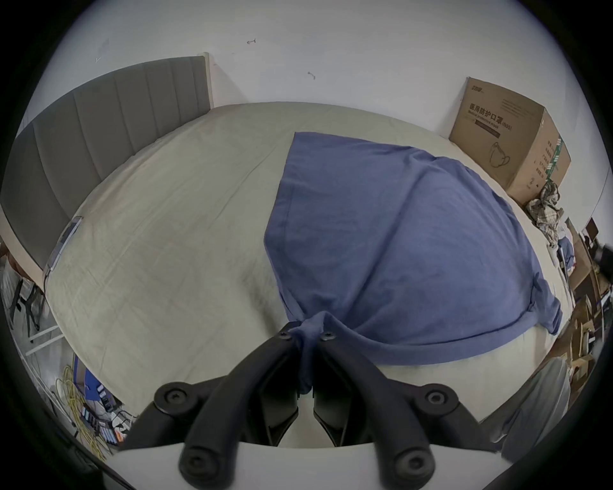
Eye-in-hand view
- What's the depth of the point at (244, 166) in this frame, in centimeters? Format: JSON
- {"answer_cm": 27.5}
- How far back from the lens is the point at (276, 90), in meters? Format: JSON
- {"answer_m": 0.754}
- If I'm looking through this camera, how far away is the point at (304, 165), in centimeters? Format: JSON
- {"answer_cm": 28.4}
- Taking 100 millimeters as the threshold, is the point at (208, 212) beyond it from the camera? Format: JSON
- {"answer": true}
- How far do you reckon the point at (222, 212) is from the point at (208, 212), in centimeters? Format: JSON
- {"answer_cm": 2.0}
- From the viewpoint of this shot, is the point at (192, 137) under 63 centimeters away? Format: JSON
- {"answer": true}
